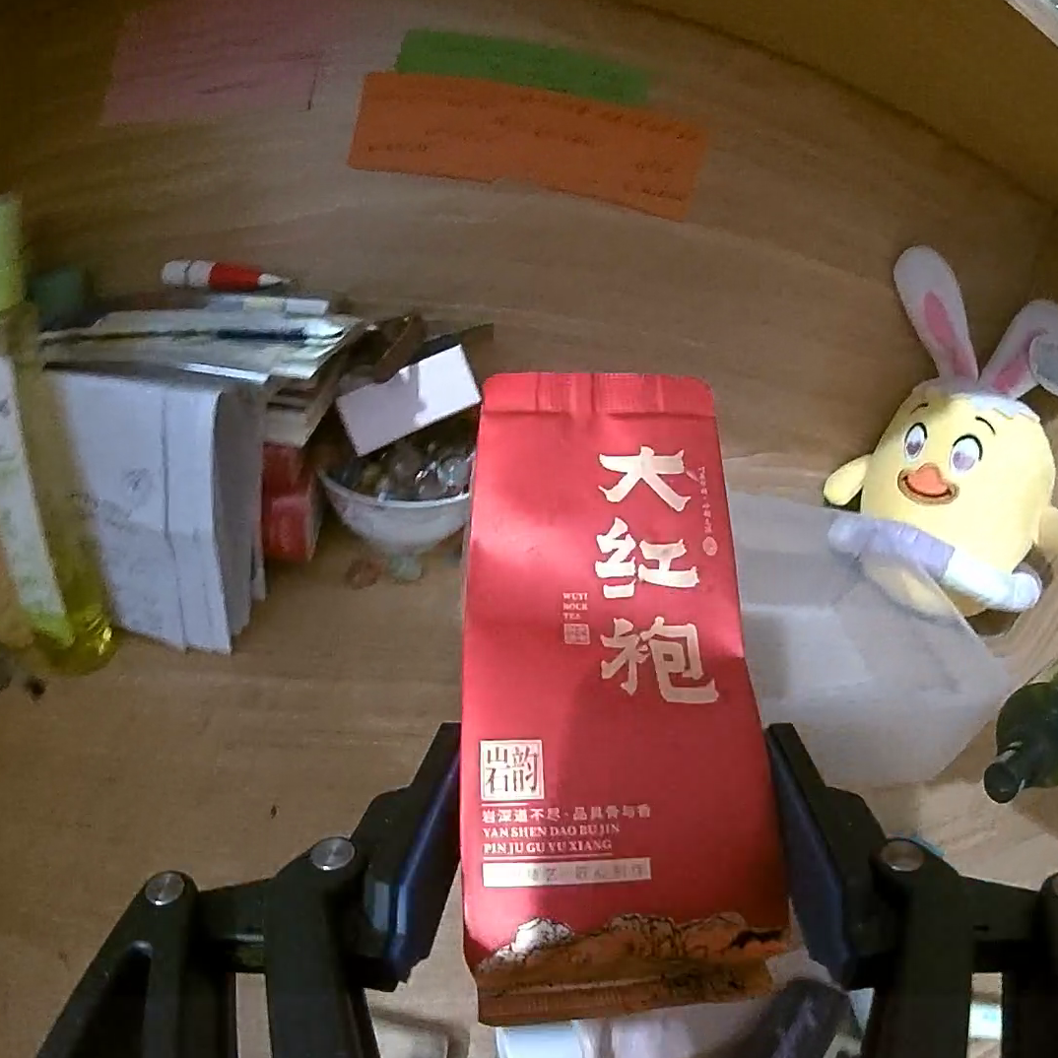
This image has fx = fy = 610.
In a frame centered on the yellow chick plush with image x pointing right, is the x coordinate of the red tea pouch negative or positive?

negative

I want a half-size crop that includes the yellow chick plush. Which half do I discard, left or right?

left

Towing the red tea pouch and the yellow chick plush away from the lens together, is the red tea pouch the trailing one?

yes

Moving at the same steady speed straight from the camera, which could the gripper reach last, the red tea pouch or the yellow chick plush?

the yellow chick plush

